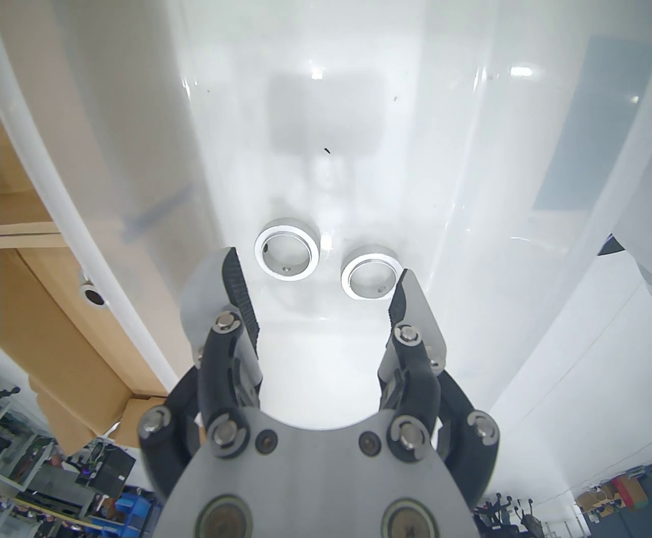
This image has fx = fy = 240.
Could you tell me whether the metal flanged bushing near (x=286, y=247) would fit into a gap 3 cm wide? (yes/no) no
Estimate how far from the lens the metal flanged bushing near (x=286, y=247) is. No need to be exact. Use a full sentence. The range from the camera to the metal flanged bushing near (x=286, y=247) is 20 cm.
